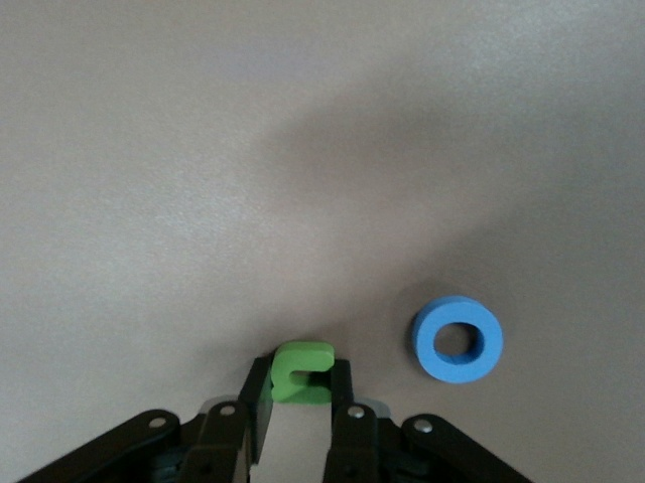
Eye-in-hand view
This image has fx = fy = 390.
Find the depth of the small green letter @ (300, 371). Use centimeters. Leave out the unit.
15.5
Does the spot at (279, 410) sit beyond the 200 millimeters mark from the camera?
No
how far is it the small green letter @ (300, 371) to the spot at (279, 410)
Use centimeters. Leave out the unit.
2.0
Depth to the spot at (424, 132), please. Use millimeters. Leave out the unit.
139
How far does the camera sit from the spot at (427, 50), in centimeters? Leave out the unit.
13.5
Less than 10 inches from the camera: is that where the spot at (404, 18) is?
Yes
